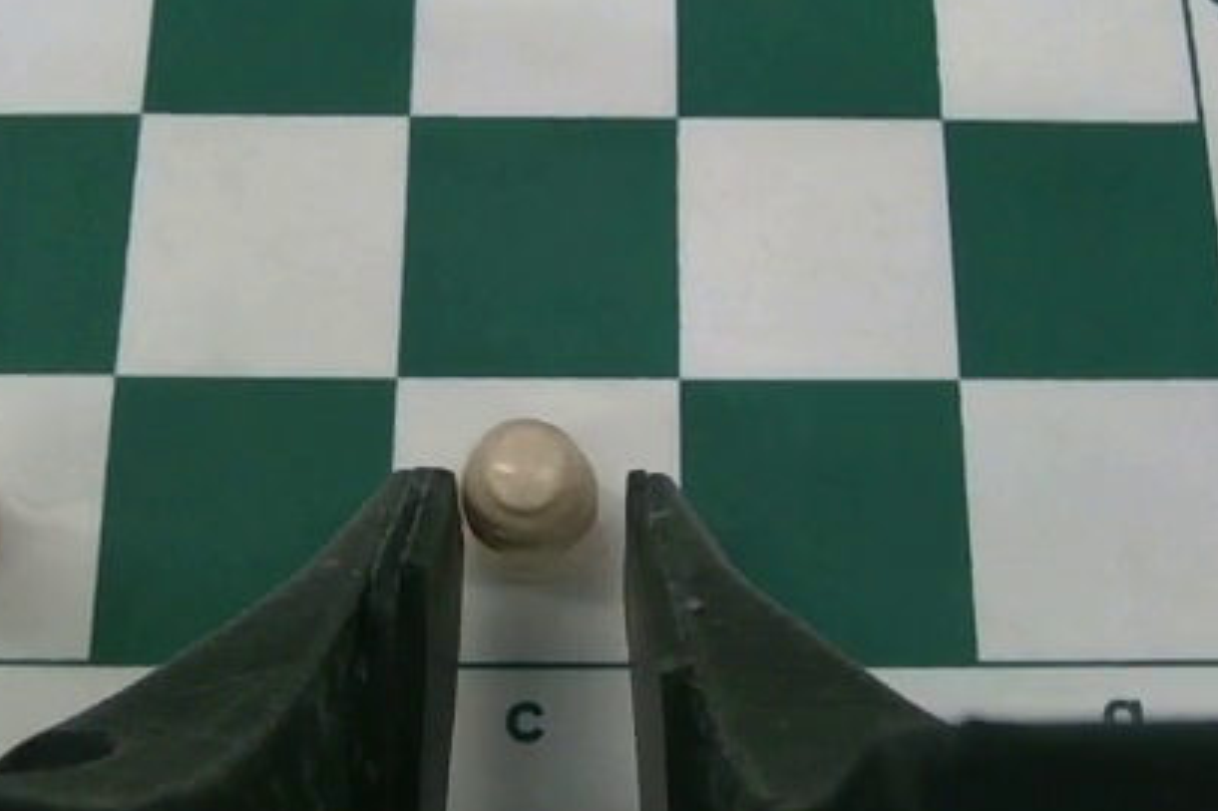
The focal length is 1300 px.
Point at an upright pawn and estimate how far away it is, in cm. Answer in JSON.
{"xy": [528, 480], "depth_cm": 14.9}
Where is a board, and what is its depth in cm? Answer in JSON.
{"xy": [264, 1], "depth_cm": 18.3}
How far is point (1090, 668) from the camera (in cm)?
16.4
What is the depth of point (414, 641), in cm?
11.3
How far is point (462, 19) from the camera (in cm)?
18.3
